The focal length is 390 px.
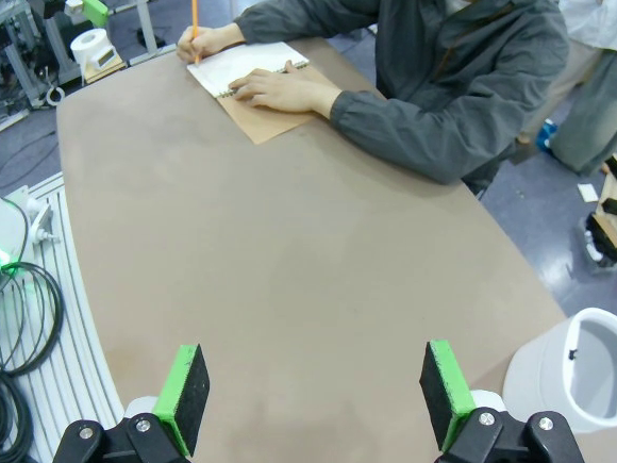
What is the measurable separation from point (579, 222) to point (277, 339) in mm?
1922

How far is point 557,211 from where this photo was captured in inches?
67.73

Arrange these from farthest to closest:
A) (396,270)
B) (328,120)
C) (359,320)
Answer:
(328,120), (396,270), (359,320)

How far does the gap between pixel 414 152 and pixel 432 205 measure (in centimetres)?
8.7

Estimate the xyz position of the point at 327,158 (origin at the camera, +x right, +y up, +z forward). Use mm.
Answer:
(29, 117, 610)

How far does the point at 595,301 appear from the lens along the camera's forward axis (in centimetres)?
147.4

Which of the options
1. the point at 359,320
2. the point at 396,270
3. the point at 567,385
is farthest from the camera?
the point at 396,270

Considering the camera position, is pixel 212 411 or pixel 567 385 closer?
pixel 567 385

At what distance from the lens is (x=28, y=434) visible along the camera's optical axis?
464 millimetres

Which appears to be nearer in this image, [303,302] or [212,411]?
[212,411]

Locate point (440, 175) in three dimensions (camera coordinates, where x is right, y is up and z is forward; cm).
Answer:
(20.1, 8.7, 56.2)

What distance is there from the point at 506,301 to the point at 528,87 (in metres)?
0.33

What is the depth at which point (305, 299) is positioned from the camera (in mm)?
487

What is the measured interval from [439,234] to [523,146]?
181.3cm

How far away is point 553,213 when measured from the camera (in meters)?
1.71

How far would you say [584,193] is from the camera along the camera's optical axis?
5.881ft

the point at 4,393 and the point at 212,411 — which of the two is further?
the point at 4,393

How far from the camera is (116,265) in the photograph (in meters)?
0.50

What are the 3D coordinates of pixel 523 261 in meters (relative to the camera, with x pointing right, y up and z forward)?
(0.329, -0.044, 0.528)

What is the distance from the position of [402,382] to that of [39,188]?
0.84 meters

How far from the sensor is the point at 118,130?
24.75 inches

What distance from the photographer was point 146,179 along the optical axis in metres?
0.57

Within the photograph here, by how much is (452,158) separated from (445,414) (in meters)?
0.50
